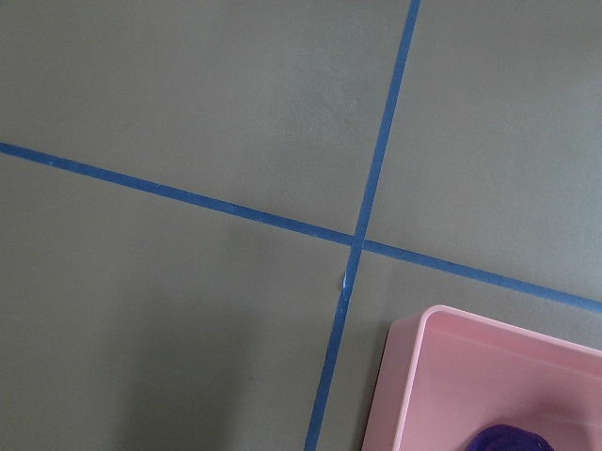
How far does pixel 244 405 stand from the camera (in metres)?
0.372

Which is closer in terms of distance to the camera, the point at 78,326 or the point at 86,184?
the point at 78,326

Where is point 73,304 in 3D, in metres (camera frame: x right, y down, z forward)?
(-0.197, 0.070, 0.375)

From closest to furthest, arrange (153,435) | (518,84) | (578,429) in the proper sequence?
1. (153,435)
2. (578,429)
3. (518,84)

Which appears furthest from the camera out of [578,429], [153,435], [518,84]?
[518,84]

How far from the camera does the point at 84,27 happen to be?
0.431 metres

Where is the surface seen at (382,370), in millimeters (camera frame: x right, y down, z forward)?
(69, 126, 373)

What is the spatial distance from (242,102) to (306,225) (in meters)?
0.137

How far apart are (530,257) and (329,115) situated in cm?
24.0

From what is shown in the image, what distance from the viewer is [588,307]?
0.414 metres

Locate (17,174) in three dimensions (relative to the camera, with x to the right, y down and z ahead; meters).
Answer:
(-0.260, -0.046, 0.396)

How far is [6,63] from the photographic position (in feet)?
1.370

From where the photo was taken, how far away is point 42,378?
1.188ft

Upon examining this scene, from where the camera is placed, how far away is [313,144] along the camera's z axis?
425mm

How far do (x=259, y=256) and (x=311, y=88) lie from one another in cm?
17.7

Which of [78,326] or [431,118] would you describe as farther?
[431,118]

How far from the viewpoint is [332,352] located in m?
0.387

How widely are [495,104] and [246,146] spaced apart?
0.259 meters

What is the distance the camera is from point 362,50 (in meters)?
0.450

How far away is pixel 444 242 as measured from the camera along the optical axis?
415 mm

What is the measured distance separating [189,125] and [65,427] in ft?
0.929

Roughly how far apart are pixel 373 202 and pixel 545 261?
6.90 inches

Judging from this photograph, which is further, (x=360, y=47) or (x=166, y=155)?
(x=360, y=47)
